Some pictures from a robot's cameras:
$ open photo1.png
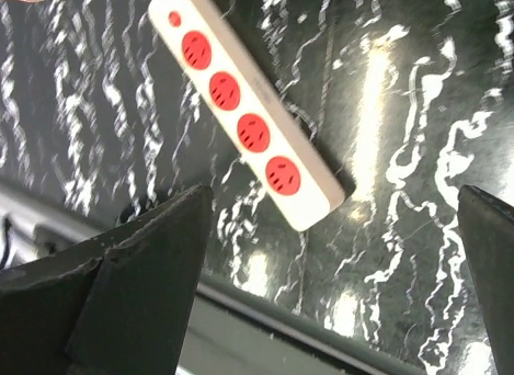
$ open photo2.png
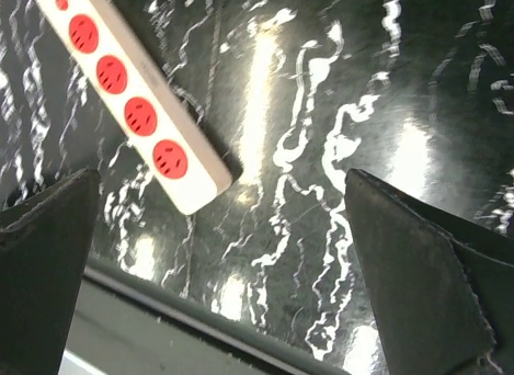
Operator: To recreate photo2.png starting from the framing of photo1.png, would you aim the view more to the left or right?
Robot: right
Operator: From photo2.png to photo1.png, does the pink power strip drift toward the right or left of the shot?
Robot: right
